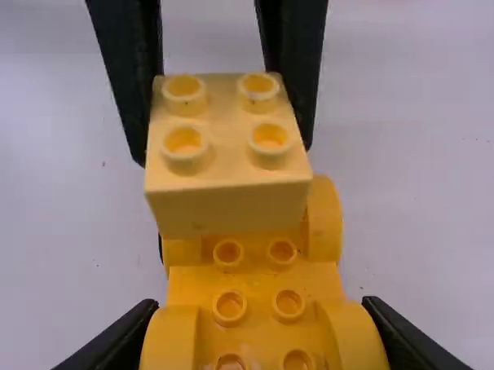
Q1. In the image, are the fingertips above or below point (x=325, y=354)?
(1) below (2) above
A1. (2) above

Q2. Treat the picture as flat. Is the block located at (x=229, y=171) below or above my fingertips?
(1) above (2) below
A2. (1) above

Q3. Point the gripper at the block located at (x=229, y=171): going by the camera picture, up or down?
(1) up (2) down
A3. (1) up

